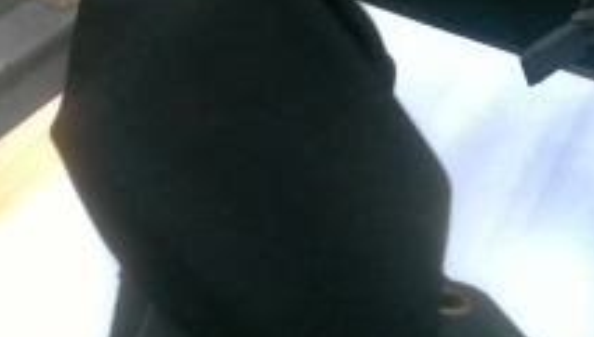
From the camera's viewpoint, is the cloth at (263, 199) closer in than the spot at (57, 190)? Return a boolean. True
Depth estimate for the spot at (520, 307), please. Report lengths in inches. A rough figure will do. Approx. 16 inches
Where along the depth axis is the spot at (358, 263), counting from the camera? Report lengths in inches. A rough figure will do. Approx. 3 inches
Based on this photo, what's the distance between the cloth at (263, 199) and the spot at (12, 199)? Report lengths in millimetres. Approx. 473 millimetres
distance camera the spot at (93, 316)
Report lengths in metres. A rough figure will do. Approx. 0.39 metres
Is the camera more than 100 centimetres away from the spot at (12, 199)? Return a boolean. False
